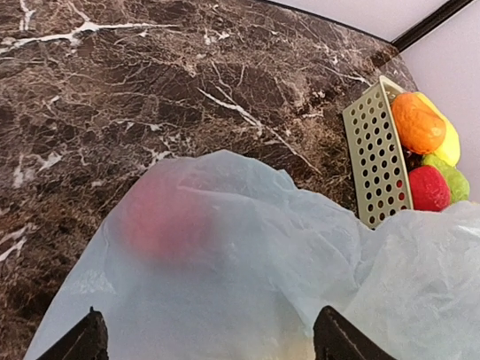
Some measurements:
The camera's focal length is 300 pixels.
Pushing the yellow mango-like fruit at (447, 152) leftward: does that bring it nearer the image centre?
Yes
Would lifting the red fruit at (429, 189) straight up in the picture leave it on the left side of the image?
No
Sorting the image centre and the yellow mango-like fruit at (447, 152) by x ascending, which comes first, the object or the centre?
The centre
